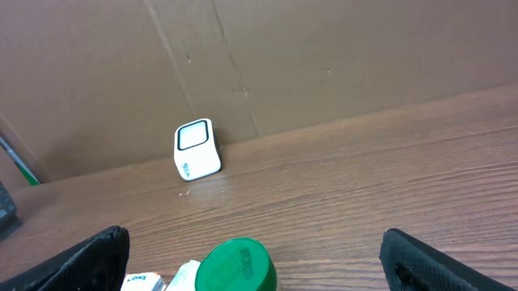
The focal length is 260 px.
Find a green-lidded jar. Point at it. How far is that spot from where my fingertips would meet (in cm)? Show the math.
Where the fingertips would meet: pixel (256, 240), depth ≈ 9.5 cm
Green-lidded jar: pixel (236, 265), depth ≈ 22.2 cm
Forward = object depth − fingertip depth = 22.2 − 9.5 = 12.7 cm
Right of the fingertips ≈ -1.7 cm
Down from the fingertips ≈ 6.8 cm
Total distance = √(forward² + right² + down²) = √(12.7² + (-1.7)² + 6.8²) = 14.5 cm
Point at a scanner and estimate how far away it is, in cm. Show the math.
Position in the image: (196, 149)
Edge pixels: (173, 156), (216, 144)
Size in pixels = √((216 − 173)² + (156 − 144)²) = 45 px
True size ≈ 9.4 cm
Distance = focal length × true size / size in pixels = 260 × 9.4 / 45 = 54.3 cm
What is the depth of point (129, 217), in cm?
50.6
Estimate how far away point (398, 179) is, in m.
0.374
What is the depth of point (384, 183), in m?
0.374
